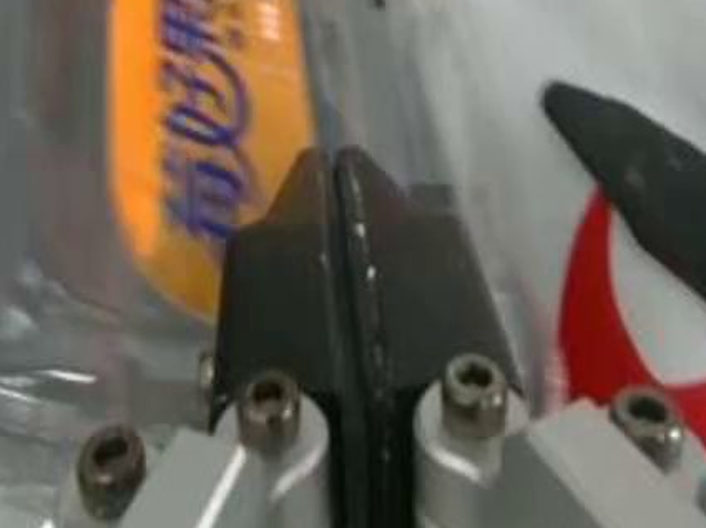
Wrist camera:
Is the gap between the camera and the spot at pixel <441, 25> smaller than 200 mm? No
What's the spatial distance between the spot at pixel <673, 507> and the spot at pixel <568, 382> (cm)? 16.2 cm
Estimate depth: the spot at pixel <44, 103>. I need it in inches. 5.6 in
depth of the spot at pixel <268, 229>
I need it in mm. 126 mm
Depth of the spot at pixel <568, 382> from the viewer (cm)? 24.0 cm
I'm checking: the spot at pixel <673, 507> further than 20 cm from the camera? No
